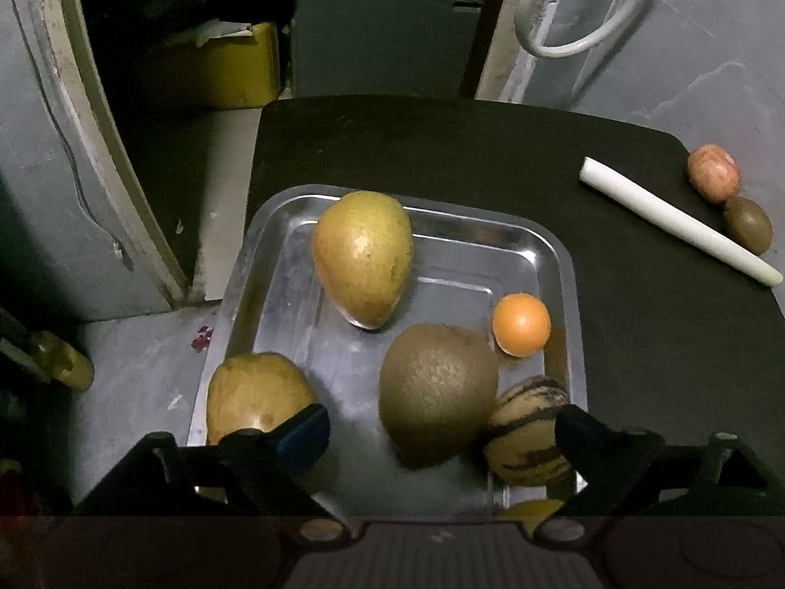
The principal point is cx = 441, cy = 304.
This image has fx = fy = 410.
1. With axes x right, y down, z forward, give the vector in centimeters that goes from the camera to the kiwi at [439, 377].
(-0.2, 2.9, 17.7)
